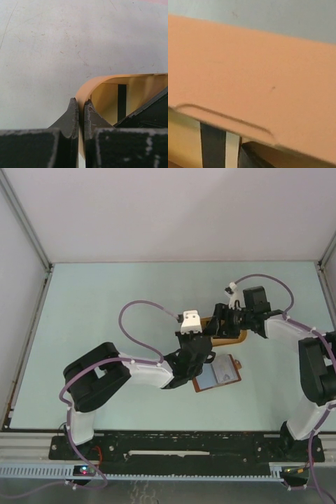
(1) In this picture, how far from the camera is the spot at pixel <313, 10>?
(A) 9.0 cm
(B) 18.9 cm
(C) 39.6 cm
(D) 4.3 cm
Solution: B
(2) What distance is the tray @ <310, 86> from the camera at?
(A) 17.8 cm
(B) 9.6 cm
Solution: B
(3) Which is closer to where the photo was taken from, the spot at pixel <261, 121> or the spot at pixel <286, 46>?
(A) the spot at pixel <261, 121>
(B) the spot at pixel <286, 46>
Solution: A
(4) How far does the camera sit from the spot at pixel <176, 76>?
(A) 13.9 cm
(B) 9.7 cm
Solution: B
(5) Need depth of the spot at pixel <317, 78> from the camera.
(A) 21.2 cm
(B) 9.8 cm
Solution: B
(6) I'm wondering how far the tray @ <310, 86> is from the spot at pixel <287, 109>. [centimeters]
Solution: 1.1 cm
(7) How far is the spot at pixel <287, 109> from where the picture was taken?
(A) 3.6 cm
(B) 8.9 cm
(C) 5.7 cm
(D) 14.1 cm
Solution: B
